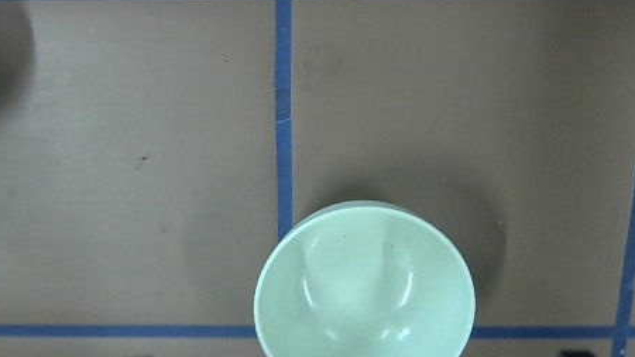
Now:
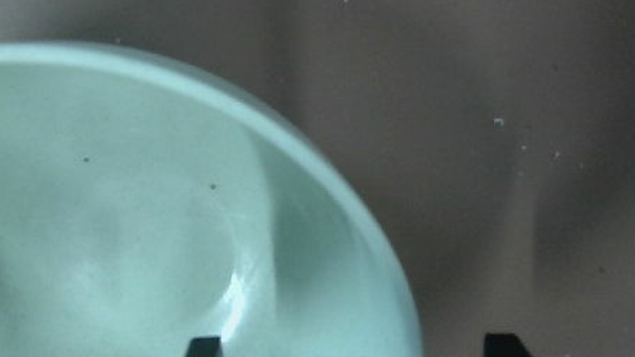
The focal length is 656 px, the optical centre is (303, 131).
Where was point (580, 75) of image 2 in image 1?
[532, 205]
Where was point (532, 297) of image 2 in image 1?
[518, 292]
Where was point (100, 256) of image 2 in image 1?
[346, 272]
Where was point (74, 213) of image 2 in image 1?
[339, 255]
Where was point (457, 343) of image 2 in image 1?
[487, 313]
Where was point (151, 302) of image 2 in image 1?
[364, 291]
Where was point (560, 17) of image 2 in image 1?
[523, 184]
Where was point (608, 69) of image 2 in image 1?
[543, 203]
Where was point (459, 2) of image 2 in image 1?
[486, 179]
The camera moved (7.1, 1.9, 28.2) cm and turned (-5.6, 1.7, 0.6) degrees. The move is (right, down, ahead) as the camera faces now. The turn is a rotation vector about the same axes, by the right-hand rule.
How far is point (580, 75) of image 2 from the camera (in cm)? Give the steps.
In image 1: (532, 205)
Lens distortion: small
Without the rotation = (532, 205) rotated by (5.6, -1.7, -0.6) degrees = (509, 138)
Parallax in x = 509 − 580 = -71 px
Pixels from centre = 509 − 303 = 206 px
Depth = (focal length × move right − pixels from centre × move ahead) / parallax = (656 × 7.1 − 206 × 28.2) / (-71) = (4657.6 − 5809.2) / (-71) = -1151.6 / (-71) = 16.2 cm
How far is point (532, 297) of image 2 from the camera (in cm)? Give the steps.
In image 1: (518, 292)
Lens distortion: small
Without the rotation = (518, 292) rotated by (5.6, -1.7, -0.6) degrees = (494, 222)
Parallax in y = 222 − 297 = -75 px
Pixels from centre = 222 − 131 = 91 px
Depth = (focal length × move down − pixels from centre × move ahead) / parallax = (656 × 1.9 − 91 × 28.2) / (-75) = (1246.4 − 2566.2) / (-75) = -1319.8 / (-75) = 17.6 cm
